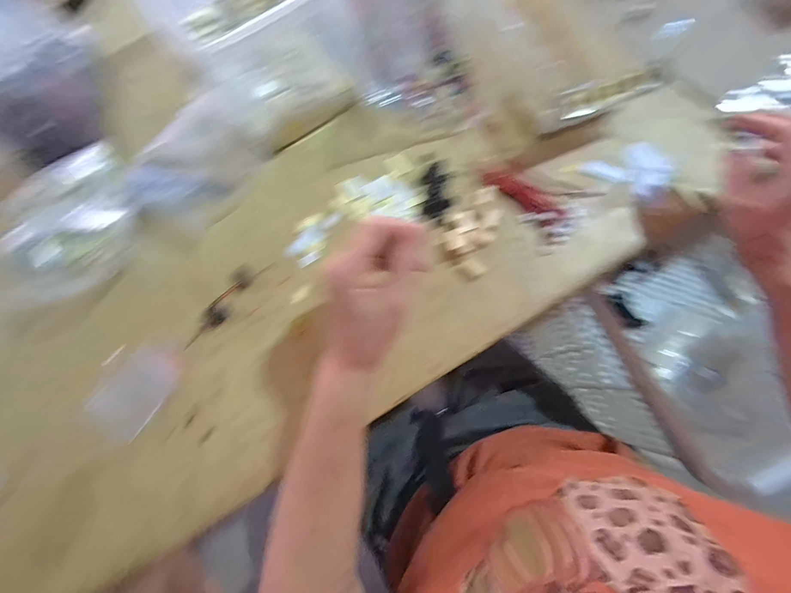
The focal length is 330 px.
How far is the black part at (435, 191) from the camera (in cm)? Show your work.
Endpoints: (433, 162), (437, 221)
Actual size ≈ 7.0 cm
Size in pixels = sqrt((437 - 433)^2 + (221 - 162)^2) = 59 px
Distance = focal length * actual size / size in pixels = 330 * 7.0 / 59 = 39.2 cm
